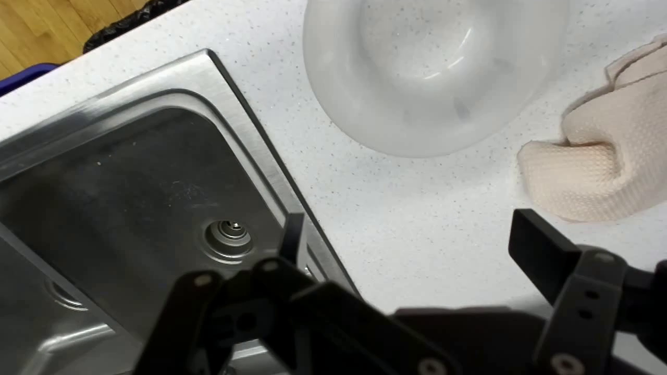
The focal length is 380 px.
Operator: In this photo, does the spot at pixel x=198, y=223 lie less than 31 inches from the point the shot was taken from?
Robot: Yes.
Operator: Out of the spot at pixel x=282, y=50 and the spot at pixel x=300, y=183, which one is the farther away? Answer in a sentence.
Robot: My answer is the spot at pixel x=300, y=183.
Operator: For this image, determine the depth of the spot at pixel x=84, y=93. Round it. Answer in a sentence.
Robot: I'd say 16 inches.
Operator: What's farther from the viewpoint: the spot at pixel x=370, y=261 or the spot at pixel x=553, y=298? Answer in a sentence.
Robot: I think the spot at pixel x=370, y=261.
